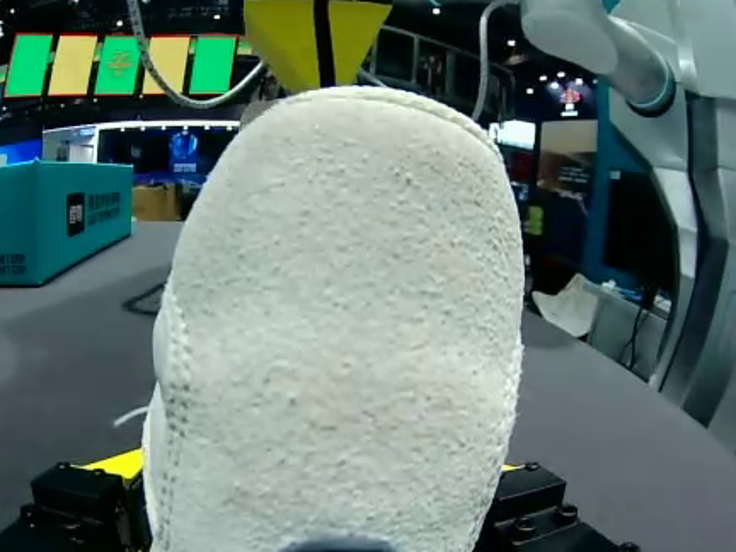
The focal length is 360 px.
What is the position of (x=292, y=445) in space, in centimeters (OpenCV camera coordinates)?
(-1.0, 2.4, 4.6)

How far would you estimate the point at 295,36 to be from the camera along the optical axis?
0.086 m

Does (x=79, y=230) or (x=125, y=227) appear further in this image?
(x=125, y=227)

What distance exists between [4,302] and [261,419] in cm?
37.9

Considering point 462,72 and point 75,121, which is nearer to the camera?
point 462,72

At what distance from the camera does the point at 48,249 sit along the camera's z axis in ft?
0.944

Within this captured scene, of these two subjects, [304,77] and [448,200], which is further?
[304,77]

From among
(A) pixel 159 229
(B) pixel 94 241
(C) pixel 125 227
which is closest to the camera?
(B) pixel 94 241

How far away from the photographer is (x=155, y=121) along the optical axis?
167.76 inches

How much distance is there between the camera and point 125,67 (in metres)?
3.935

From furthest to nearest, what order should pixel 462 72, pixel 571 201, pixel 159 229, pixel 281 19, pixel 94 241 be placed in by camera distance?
pixel 571 201 > pixel 462 72 > pixel 159 229 > pixel 94 241 > pixel 281 19

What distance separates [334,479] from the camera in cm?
4.5

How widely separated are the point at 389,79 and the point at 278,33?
100.40 inches

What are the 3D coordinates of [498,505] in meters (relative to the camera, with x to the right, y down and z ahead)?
(0.030, 0.048, 0.063)

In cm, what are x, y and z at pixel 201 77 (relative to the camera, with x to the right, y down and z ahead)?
(-236.2, -314.0, 450.1)

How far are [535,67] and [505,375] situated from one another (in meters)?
4.410

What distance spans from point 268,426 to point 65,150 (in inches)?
249.85

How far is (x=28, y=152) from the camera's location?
3599 millimetres

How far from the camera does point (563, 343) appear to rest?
1.169 ft

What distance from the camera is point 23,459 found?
84 millimetres

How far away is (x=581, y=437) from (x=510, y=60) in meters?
4.094

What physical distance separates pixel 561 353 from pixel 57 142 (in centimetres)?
645.3

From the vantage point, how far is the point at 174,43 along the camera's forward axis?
4.173 m
